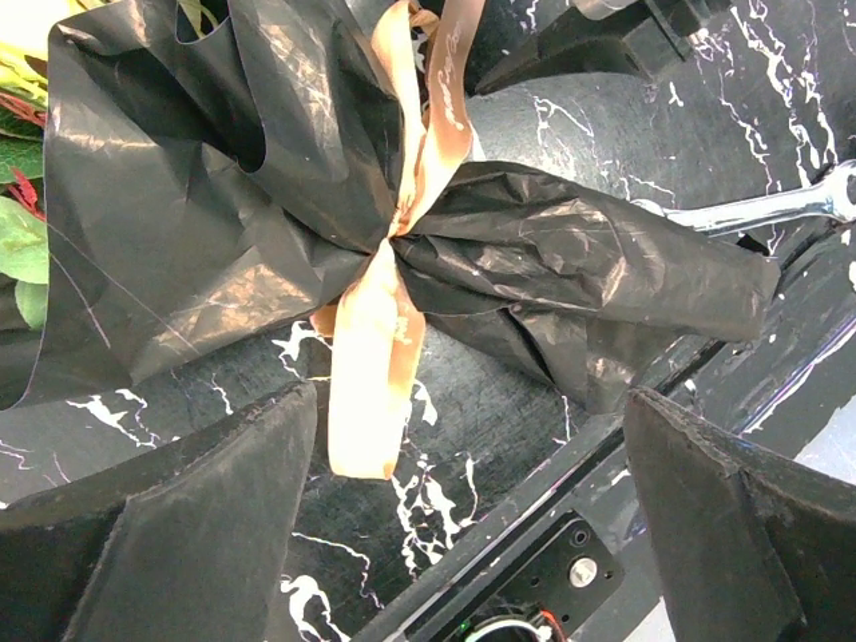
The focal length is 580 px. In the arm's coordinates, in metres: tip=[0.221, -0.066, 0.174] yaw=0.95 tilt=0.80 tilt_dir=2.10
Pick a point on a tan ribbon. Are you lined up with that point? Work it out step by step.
Tan ribbon: pixel (375, 324)
Going straight down, the gripper lands at: (370, 328)
Error right in the picture ≈ 0.002 m
Error up in the picture ≈ 0.002 m
Picture right, in the arm's axes = (cos(yaw), sin(yaw)) = (cos(0.95), sin(0.95)) = (0.582, 0.813)
Picture up, in the arm's axes = (-sin(yaw), cos(yaw)) = (-0.813, 0.582)
Move = error right × picture right + error up × picture up = 0.002 × (0.582, 0.813) + 0.002 × (-0.813, 0.582) = (0.000, 0.003) m
Goal = tip + move = (0.221, -0.066) + (0.000, 0.003) = (0.221, -0.063) m
Distance to move = √(0.000² + 0.003²) = 0.003 m
Lined up (within 0.02 m)? 0.003 < 0.02, so yes
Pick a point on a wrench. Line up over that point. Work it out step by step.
Wrench: pixel (823, 199)
Going straight down, the gripper lands at: (370, 328)
Error right in the picture ≈ 0.327 m
Error up in the picture ≈ 0.064 m
Picture right, in the arm's axes = (cos(yaw), sin(yaw)) = (cos(0.95), sin(0.95)) = (0.582, 0.813)
Picture up, in the arm's axes = (-sin(yaw), cos(yaw)) = (-0.813, 0.582)
Move = error right × picture right + error up × picture up = 0.327 × (0.582, 0.813) + 0.064 × (-0.813, 0.582) = (0.138, 0.303) m
Goal = tip + move = (0.221, -0.066) + (0.138, 0.303) = (0.359, 0.237) m
Distance to move = √(0.138² + 0.303²) = 0.333 m
Lined up before moving (within 0.02 m)? 0.333 ≥ 0.02, so no
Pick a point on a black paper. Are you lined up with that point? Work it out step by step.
Black paper: pixel (225, 134)
Going straight down, the gripper lands at: (370, 328)
Error right in the picture ≈ -0.054 m
Error up in the picture ≈ 0.075 m
Picture right, in the arm's axes = (cos(yaw), sin(yaw)) = (cos(0.95), sin(0.95)) = (0.582, 0.813)
Picture up, in the arm's axes = (-sin(yaw), cos(yaw)) = (-0.813, 0.582)
Move = error right × picture right + error up × picture up = -0.054 × (0.582, 0.813) + 0.075 × (-0.813, 0.582) = (-0.092, 0.000) m
Goal = tip + move = (0.221, -0.066) + (-0.092, 0.000) = (0.129, -0.066) m
Distance to move = √((-0.092)² + 0.000²) = 0.092 m
Lined up (within 0.02 m)? 0.092 ≥ 0.02, so no
